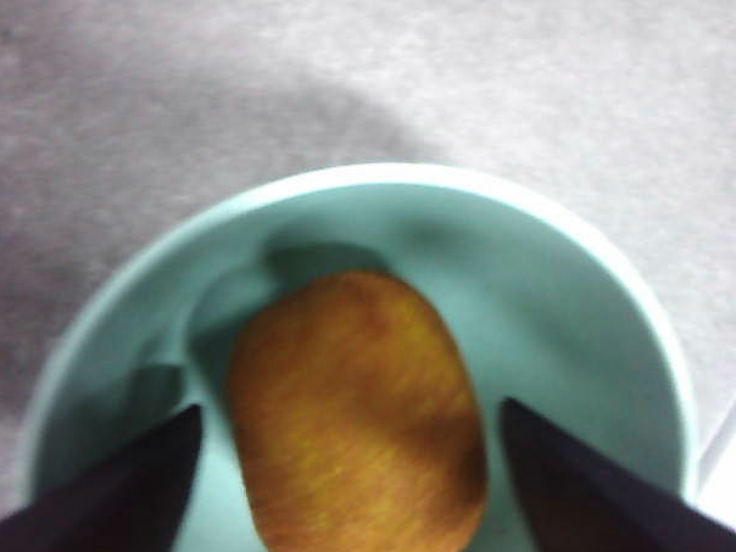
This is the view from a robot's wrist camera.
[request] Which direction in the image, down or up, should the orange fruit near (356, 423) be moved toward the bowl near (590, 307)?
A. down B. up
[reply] B.
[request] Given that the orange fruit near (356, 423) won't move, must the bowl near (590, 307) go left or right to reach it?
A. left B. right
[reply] A.
